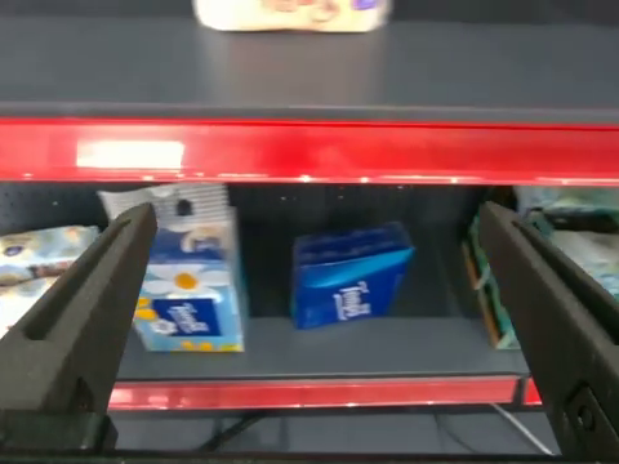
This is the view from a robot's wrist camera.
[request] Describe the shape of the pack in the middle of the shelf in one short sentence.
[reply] It is roughly a rectangular block.
[request] what is distance of the spot at (194, 244) to the camera
Give it in inches. Roughly is fine. Just the number.
[reply] 18
[request] Range to the spot at (218, 203)? Give it in inches. Roughly is fine. Just the number.
[reply] 18
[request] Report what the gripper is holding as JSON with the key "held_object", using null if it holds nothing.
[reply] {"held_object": null}
[request] Could you check which is nearer to the camera, the spot at (444, 264) or the blue pack at pixel (351, 276)?
[reply] blue pack at pixel (351, 276)
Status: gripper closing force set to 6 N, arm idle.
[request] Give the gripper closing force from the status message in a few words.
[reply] 6 N
[request] What depth does the camera see the spot at (605, 49) at? Give it in inches. Roughly is fine. Just the number.
[reply] 14
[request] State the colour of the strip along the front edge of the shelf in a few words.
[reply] Bright red
